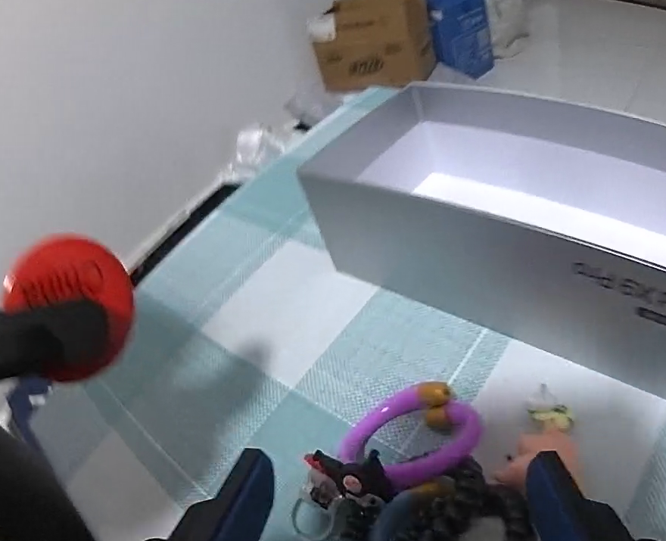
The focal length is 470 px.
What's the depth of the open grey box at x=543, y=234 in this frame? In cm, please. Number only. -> 13.5
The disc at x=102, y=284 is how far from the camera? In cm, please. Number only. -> 12.6
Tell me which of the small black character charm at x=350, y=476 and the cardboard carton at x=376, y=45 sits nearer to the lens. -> small black character charm
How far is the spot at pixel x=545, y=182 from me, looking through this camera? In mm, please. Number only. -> 228
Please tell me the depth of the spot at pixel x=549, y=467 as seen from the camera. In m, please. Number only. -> 0.090
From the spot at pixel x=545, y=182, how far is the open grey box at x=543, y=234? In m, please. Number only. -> 0.111
